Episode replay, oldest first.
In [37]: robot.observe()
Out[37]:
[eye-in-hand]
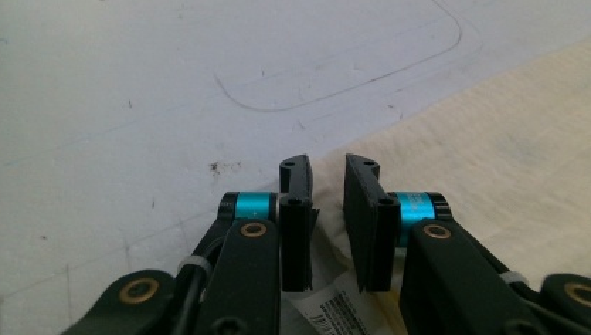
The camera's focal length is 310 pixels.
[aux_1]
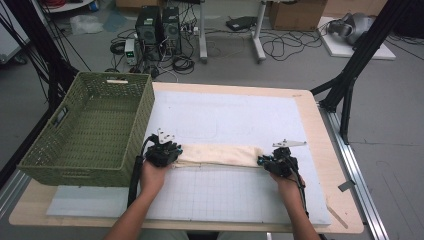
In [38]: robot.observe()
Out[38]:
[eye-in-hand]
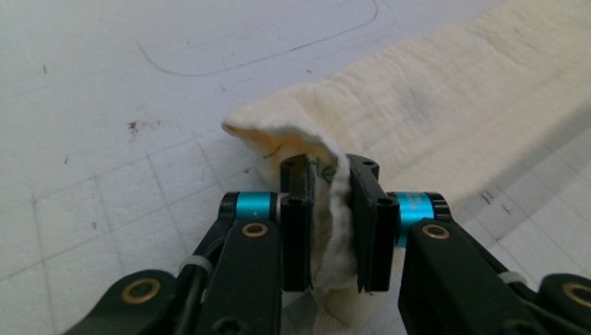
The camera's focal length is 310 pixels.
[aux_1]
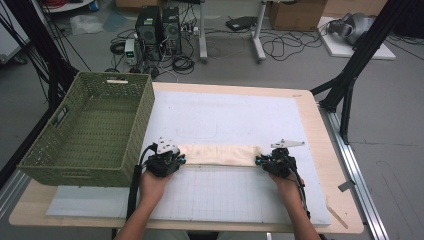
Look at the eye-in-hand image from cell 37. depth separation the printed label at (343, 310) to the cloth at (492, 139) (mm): 52
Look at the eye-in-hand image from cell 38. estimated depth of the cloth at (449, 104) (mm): 150
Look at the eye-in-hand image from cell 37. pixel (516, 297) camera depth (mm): 51
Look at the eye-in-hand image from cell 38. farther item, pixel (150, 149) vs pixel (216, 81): pixel (216, 81)
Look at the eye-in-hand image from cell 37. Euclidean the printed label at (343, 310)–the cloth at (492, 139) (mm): 104
